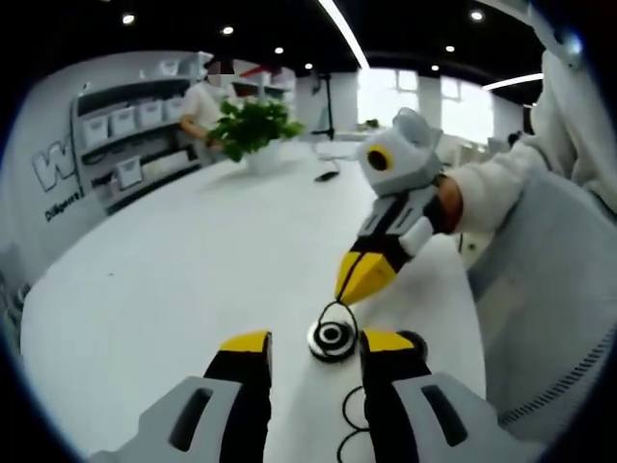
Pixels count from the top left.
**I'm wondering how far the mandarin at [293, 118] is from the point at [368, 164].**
Not visible.

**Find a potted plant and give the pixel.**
[254, 126]

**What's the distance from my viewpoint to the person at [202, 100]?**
110.5cm.

